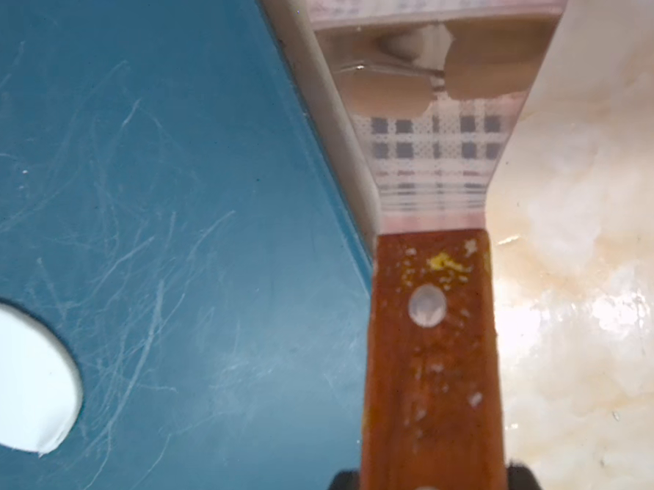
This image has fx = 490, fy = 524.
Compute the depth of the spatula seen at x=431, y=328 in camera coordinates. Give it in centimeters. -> Around 8.8 cm
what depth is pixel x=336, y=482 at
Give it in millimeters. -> Around 96 mm
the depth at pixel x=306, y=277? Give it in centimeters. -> Around 18.9 cm
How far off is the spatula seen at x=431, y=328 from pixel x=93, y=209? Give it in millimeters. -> Around 159 mm
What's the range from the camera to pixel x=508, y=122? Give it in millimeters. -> Around 85 mm
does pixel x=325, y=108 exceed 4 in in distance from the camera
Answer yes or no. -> Yes
